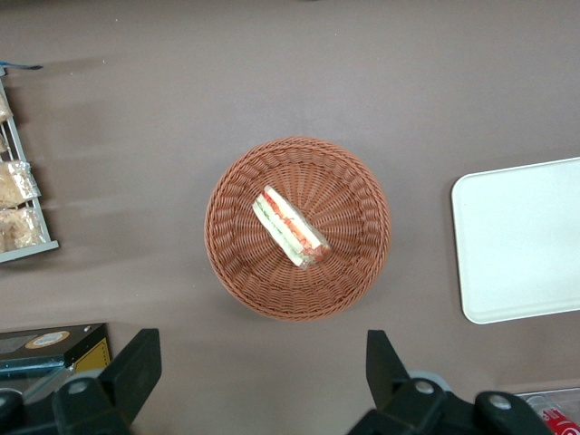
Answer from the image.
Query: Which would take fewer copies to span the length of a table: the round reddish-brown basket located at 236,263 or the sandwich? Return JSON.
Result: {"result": "the round reddish-brown basket"}
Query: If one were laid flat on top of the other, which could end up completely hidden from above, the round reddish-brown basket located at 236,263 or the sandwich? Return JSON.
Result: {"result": "the sandwich"}
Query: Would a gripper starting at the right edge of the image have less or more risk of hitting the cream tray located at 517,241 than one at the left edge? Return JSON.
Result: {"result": "more"}
